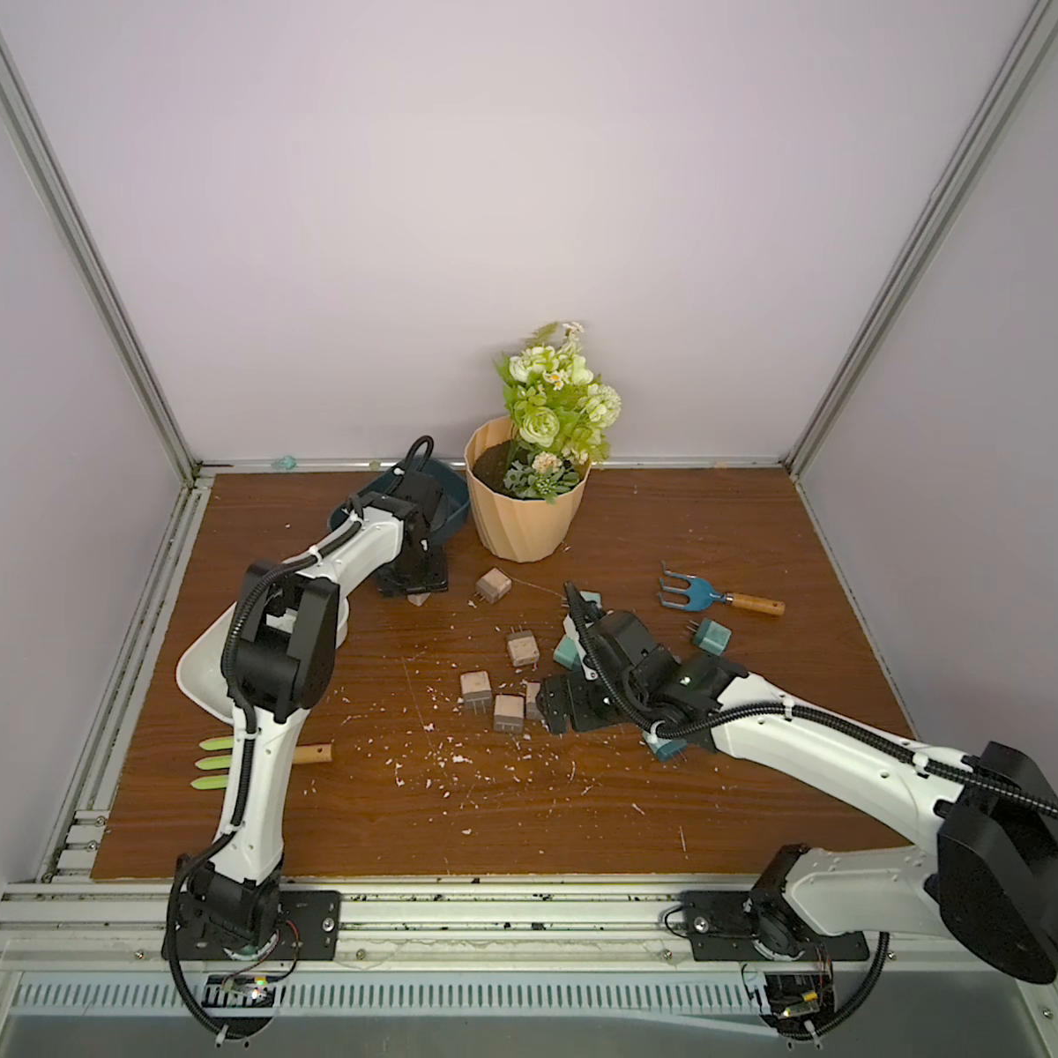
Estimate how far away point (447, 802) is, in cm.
84.4
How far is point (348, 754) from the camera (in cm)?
88.2
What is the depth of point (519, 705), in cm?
90.2
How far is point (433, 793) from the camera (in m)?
0.848
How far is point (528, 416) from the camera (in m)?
0.867
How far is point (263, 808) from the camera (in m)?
0.629
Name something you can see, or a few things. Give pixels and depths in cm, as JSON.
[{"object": "blue garden rake wooden handle", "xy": [702, 594], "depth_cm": 104.7}, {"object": "artificial green flower plant", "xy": [562, 413], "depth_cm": 91.9}, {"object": "dark teal storage box", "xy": [450, 481], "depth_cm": 113.8}, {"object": "green garden fork wooden handle", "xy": [304, 755], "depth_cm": 86.5}, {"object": "peach ribbed flower pot", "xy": [517, 528], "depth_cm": 99.1}]
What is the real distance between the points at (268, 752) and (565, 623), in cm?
38.7
